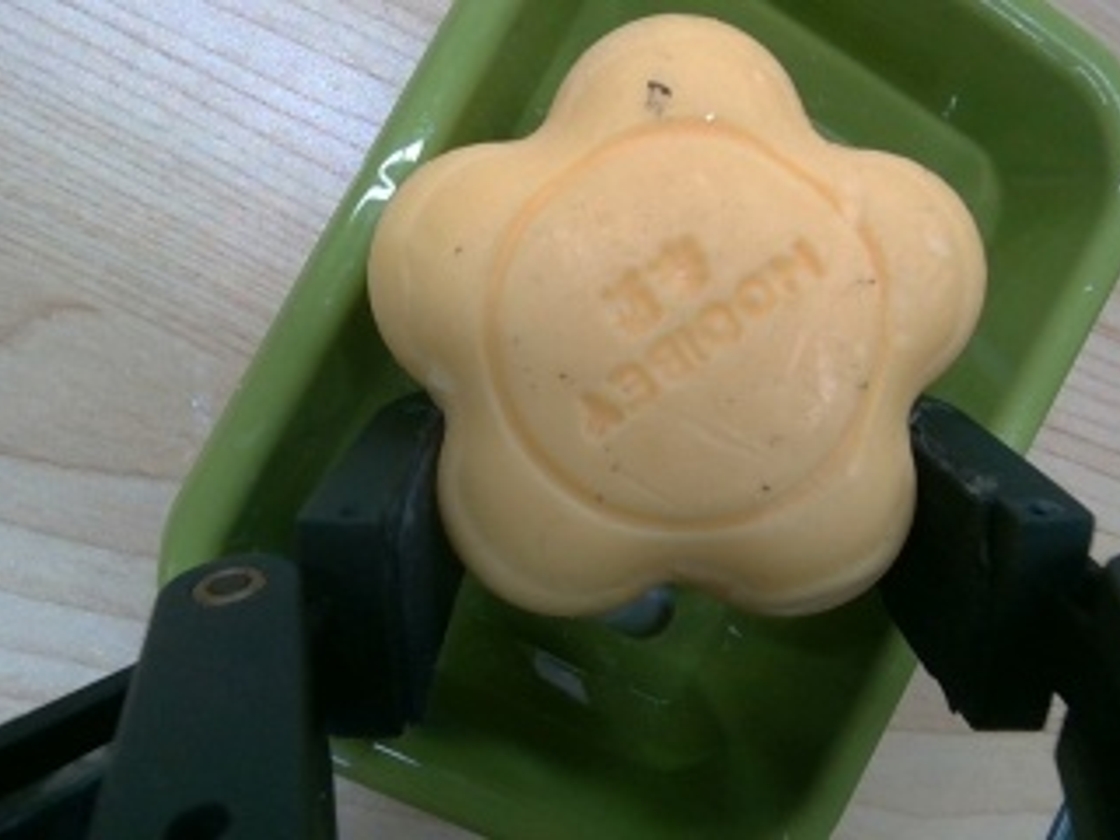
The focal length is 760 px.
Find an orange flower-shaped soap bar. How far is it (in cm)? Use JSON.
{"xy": [677, 285], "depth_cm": 7.0}
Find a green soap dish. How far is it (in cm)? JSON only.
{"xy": [698, 729], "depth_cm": 12.3}
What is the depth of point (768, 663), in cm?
12.3
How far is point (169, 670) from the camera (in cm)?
5.8
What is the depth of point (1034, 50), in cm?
10.4
